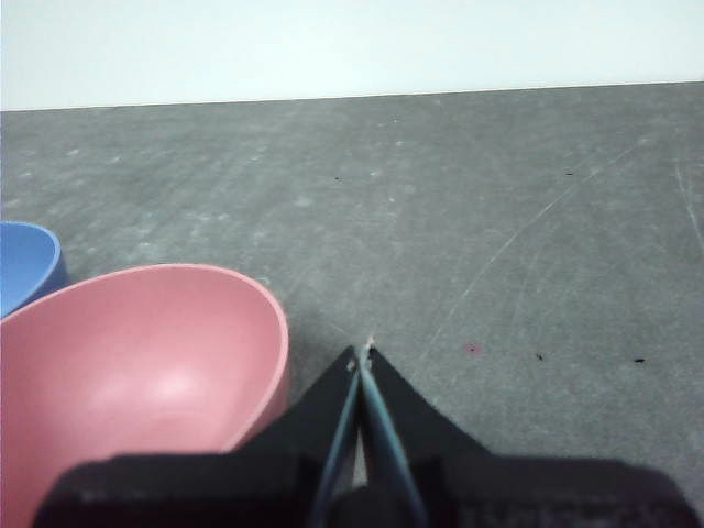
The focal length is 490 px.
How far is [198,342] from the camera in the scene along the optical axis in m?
0.25

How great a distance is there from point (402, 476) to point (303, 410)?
0.076 feet

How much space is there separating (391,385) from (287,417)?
0.080ft

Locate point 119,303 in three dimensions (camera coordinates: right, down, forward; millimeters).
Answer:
(-119, 20, 245)

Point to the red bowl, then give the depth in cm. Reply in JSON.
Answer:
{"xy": [138, 375], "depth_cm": 25.2}

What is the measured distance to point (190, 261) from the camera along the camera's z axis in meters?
0.40

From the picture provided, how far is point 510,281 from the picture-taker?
1.123 feet

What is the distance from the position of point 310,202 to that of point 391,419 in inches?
15.39

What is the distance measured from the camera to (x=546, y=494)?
2.10 inches

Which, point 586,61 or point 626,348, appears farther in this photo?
point 586,61

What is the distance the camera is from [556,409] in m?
0.25

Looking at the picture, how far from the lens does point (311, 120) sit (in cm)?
67.2

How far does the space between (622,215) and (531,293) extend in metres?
0.13

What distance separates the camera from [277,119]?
2.259 ft

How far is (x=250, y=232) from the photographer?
1.415ft

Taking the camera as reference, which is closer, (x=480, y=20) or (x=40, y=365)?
(x=40, y=365)

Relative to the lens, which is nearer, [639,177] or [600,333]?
[600,333]

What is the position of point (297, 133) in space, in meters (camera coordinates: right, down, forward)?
(-0.081, -0.165, 0.633)
